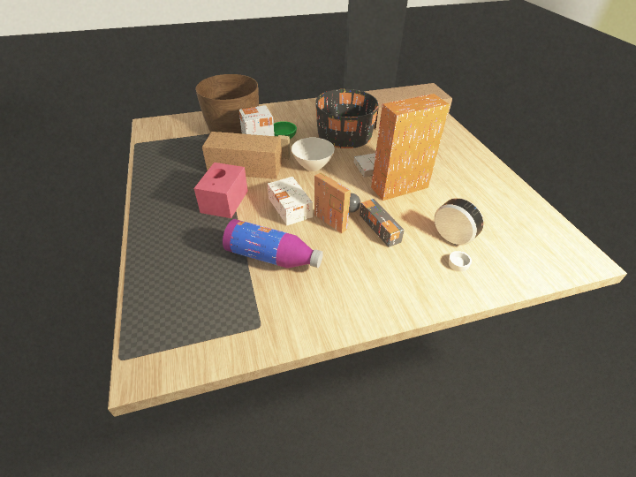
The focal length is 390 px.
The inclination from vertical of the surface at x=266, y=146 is 90 degrees.
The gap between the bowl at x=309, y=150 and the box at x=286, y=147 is 18mm.
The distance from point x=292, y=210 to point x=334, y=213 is 81mm.
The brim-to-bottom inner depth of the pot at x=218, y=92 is 100mm.
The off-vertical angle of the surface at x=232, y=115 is 5 degrees.
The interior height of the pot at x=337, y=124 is 82mm.
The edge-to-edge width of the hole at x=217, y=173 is 34mm.
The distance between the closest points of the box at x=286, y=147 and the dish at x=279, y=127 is 57mm.
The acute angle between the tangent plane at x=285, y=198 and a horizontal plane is 0 degrees.
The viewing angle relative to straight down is 46 degrees.
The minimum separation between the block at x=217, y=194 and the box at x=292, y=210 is 52mm.
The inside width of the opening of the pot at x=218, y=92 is 151mm.
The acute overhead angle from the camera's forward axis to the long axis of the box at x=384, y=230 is 28 degrees.
